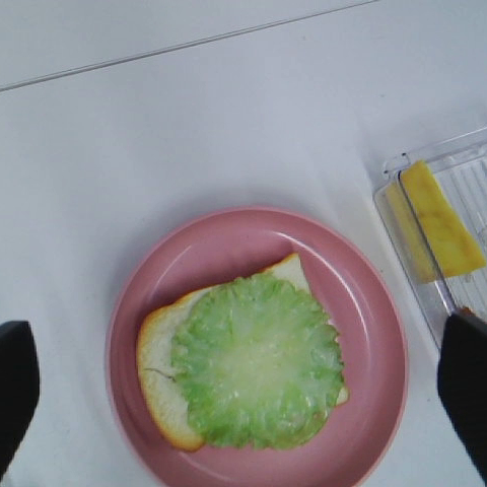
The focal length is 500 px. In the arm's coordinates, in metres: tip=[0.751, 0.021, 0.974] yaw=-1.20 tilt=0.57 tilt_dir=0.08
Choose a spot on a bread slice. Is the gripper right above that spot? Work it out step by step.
Bread slice: at (166, 405)
Spot straight below the gripper: (171, 326)
Error right in the picture ≈ -0.001 m
Error up in the picture ≈ -0.050 m
Picture right, in the arm's axes = (cos(yaw), sin(yaw)) = (cos(-1.20), sin(-1.20)) = (0.362, -0.932)
Picture up, in the arm's axes = (-sin(yaw), cos(yaw)) = (0.932, 0.362)
Move = error right · picture right + error up · picture up = -0.001 · (0.362, -0.932) + (-0.050) · (0.932, 0.362) = (-0.047, -0.017) m
Target = tip + move = (0.751, 0.021) + (-0.047, -0.017) = (0.704, 0.004) m
Length of the move = √((-0.047)² + (-0.017)²) = 0.050 m
Lined up (within 0.02 m)? 0.050 ≥ 0.02, so no
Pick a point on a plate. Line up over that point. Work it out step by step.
Plate: at (227, 244)
Spot straight below the gripper: (171, 326)
Error right in the picture ≈ 0.041 m
Error up in the picture ≈ 0.059 m
Picture right, in the arm's axes = (cos(yaw), sin(yaw)) = (cos(-1.20), sin(-1.20)) = (0.362, -0.932)
Picture up, in the arm's axes = (-sin(yaw), cos(yaw)) = (0.932, 0.362)
Move = error right · picture right + error up · picture up = 0.041 · (0.362, -0.932) + 0.059 · (0.932, 0.362) = (0.070, -0.017) m
Target = tip + move = (0.751, 0.021) + (0.070, -0.017) = (0.821, 0.004) m
Length of the move = √(0.070² + (-0.017)²) = 0.072 m
Lined up before moving (within 0.02 m)? 0.072 ≥ 0.02, so no
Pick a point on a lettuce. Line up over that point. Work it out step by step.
Lettuce: at (257, 359)
Spot straight below the gripper: (171, 326)
Error right in the picture ≈ 0.058 m
Error up in the picture ≈ -0.022 m
Picture right, in the arm's axes = (cos(yaw), sin(yaw)) = (cos(-1.20), sin(-1.20)) = (0.362, -0.932)
Picture up, in the arm's axes = (-sin(yaw), cos(yaw)) = (0.932, 0.362)
Move = error right · picture right + error up · picture up = 0.058 · (0.362, -0.932) + (-0.022) · (0.932, 0.362) = (0.000, -0.062) m
Target = tip + move = (0.751, 0.021) + (0.000, -0.062) = (0.751, -0.041) m
Length of the move = √(0.000² + (-0.062)²) = 0.062 m
Lined up before moving (within 0.02 m)? 0.062 ≥ 0.02, so no
